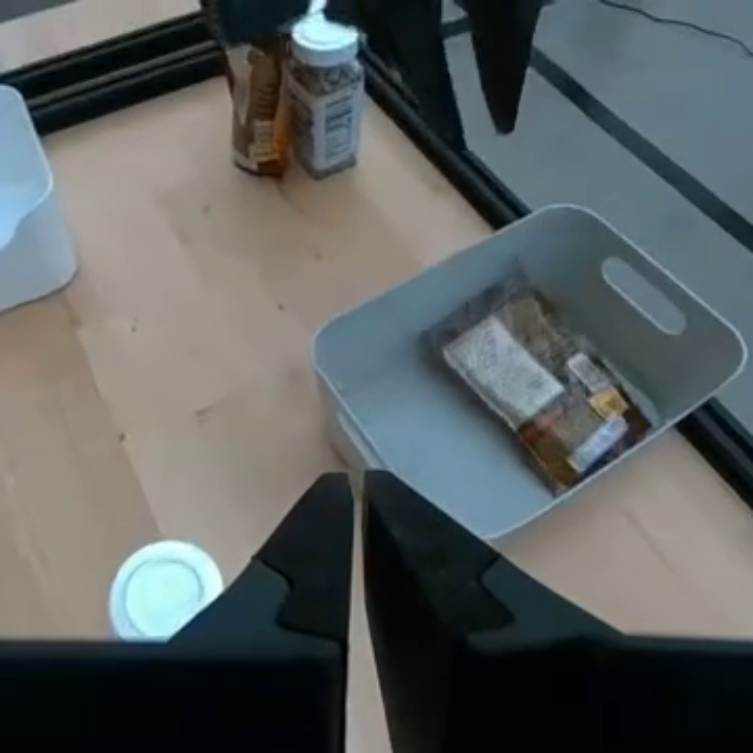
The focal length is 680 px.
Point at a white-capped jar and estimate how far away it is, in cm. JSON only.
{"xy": [168, 590], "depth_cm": 25.9}
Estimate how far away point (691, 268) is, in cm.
153.2
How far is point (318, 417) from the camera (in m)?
0.42
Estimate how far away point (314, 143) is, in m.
0.50
